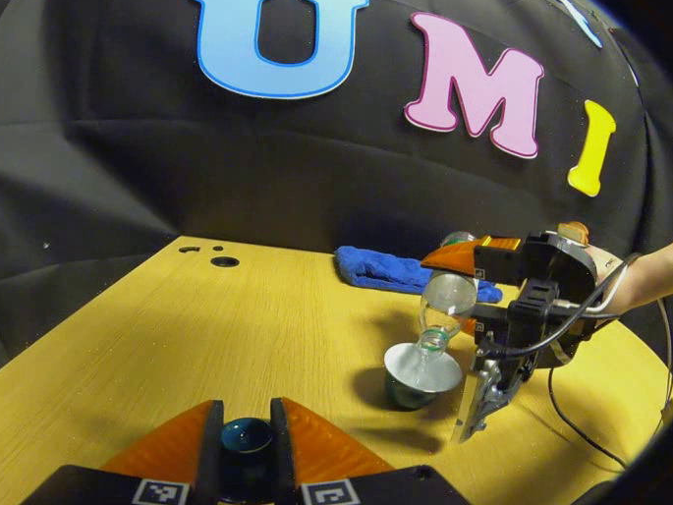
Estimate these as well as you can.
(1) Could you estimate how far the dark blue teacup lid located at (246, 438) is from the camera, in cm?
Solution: 9
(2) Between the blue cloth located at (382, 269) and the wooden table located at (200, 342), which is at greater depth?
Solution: blue cloth
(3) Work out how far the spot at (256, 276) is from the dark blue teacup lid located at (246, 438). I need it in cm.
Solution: 46
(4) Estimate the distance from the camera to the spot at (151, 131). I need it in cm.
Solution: 49
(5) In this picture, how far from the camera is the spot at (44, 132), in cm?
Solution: 39
